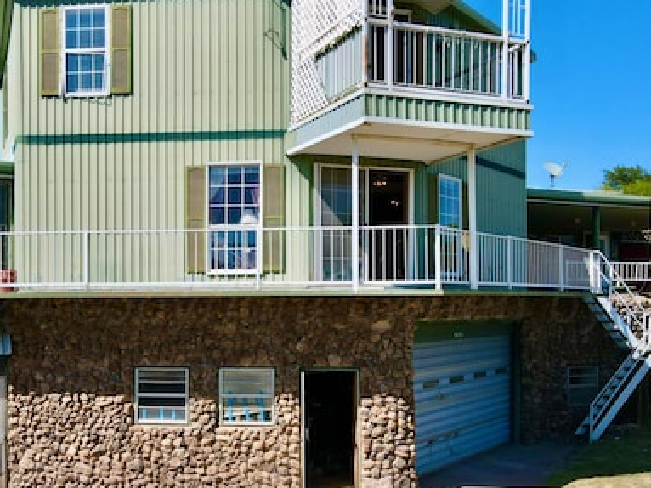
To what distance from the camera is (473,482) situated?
13.2m

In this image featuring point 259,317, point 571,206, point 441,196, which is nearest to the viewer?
point 259,317

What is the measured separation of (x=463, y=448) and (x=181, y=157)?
331 inches

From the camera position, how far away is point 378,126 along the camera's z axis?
38.4ft

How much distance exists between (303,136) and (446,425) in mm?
6514

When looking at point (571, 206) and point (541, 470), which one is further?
point (571, 206)

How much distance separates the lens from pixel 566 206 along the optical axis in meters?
21.1

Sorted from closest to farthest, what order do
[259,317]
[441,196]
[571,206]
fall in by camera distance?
[259,317], [441,196], [571,206]

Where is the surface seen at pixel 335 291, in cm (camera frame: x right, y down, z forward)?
(16, 79, 1151)

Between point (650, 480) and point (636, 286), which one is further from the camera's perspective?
point (636, 286)

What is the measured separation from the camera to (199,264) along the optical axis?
43.5ft

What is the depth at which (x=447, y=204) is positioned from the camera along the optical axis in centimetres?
1503

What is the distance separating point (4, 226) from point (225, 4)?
6.29 meters

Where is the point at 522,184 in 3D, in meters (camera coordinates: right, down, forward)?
(4.98, -1.47, 18.23)

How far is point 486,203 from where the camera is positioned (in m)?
16.6

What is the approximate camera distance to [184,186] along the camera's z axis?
13.5 m

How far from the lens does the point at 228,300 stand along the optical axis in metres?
12.5

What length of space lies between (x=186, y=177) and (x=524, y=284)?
680cm

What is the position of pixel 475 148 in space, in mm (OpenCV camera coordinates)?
(2690, -1694, 13022)

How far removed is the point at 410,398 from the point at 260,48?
717 centimetres

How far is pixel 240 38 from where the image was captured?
1387 cm

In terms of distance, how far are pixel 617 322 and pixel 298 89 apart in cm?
913

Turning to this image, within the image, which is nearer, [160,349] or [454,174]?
[160,349]
